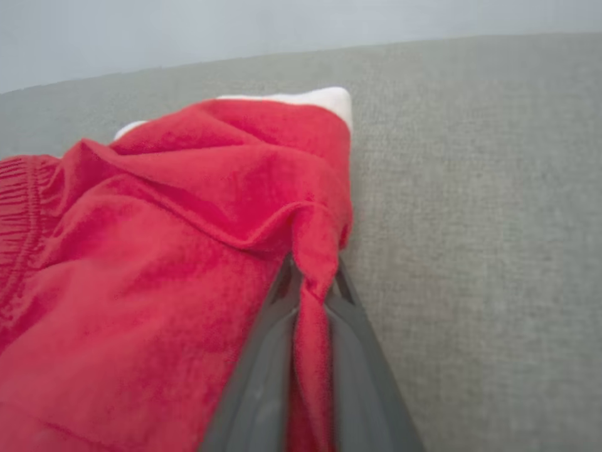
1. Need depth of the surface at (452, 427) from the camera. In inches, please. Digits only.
3.2
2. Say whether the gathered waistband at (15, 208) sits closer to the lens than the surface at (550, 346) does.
No.
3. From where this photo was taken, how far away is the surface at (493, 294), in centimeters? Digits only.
9.8
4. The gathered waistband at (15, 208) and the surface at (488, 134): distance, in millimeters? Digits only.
226
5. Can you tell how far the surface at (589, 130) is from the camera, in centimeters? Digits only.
12.8
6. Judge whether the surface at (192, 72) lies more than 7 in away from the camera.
Yes.
